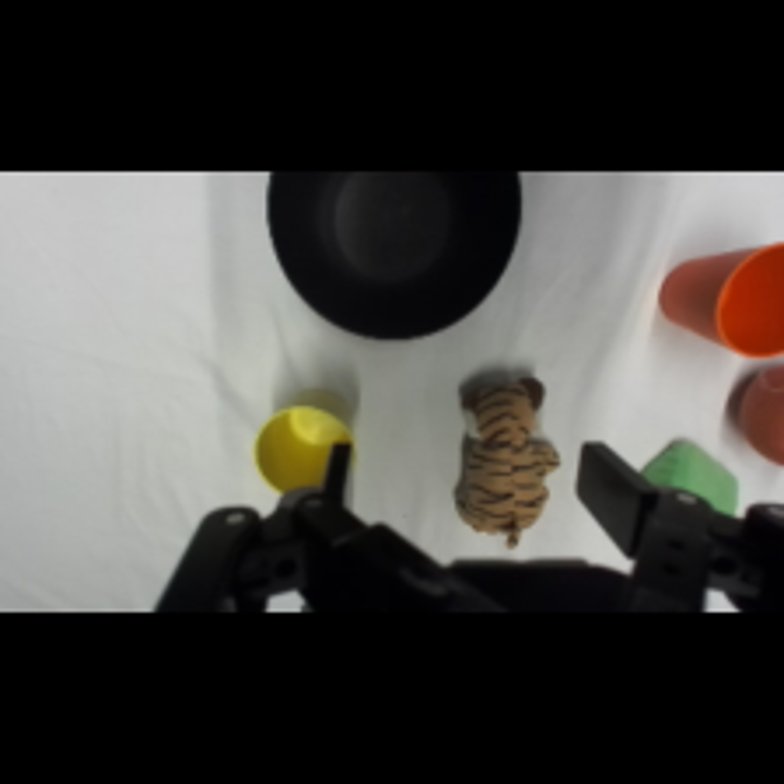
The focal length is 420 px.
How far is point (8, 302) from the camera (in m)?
0.372
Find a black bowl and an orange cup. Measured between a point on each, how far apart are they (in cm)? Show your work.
Black bowl: at (376, 253), depth ≈ 36.0 cm
Orange cup: at (736, 313), depth ≈ 34.6 cm
Difference in the image plane ≈ 30.0 cm
Depth difference = 36.0 - 34.6 = 1.4 cm
Straight-line distance = sqrt(difference in the image plane^2 + depth difference^2) = sqrt(30.0^2 + 1.4^2) = 30.0 cm
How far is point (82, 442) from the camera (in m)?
0.413
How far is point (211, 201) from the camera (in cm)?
34.9
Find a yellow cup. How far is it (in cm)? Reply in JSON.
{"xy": [295, 446], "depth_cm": 40.5}
